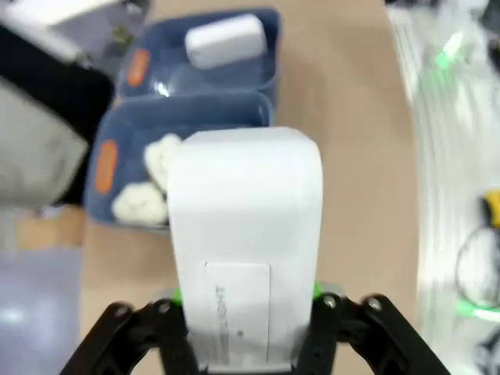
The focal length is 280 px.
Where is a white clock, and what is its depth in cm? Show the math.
Pixel: (244, 226)
Endpoints: (174, 252), (317, 248)
Apparent size = √((317 - 174)² + (252 - 248)²) = 143 px
Physical size ≈ 4.5 cm
Distance from the camera = focal length × physical size / apparent size = 280 × 4.5 / 143 = 8.8 cm
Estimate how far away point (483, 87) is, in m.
0.566
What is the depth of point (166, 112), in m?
0.447
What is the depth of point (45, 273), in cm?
142.4
